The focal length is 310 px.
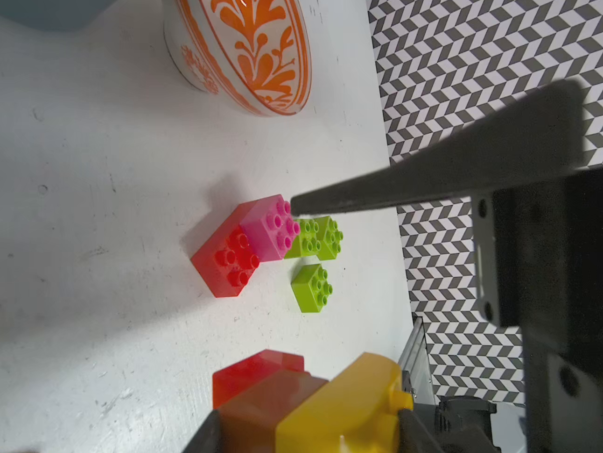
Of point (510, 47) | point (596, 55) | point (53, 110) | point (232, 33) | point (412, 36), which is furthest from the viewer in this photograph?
point (412, 36)

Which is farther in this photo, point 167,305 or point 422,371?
point 422,371

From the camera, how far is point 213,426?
0.228 feet

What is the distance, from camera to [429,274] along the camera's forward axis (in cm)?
71.3

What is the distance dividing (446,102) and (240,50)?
560mm

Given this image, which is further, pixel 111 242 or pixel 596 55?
pixel 596 55

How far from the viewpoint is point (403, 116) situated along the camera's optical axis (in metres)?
0.71

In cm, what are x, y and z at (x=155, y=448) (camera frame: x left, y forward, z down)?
(7.7, 15.8, 10.9)

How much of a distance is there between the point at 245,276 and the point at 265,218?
1.51 inches

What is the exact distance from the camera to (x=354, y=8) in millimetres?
623

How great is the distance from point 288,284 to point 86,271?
17.4 cm

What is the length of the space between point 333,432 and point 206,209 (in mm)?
173

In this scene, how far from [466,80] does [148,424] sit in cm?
73.2

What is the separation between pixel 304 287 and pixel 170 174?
0.15m

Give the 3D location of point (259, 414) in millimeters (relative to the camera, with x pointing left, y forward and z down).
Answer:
(10, 70, 40)

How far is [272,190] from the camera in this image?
0.950ft

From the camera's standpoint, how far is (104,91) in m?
0.16

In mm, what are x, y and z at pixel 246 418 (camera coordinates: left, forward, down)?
(13, 69, 41)

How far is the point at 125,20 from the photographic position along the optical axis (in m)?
0.18

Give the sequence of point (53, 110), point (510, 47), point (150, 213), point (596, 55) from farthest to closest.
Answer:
point (510, 47) → point (596, 55) → point (150, 213) → point (53, 110)

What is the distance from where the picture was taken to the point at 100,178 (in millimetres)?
155

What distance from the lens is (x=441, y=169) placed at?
3.23 inches

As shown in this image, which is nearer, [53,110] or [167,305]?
[53,110]
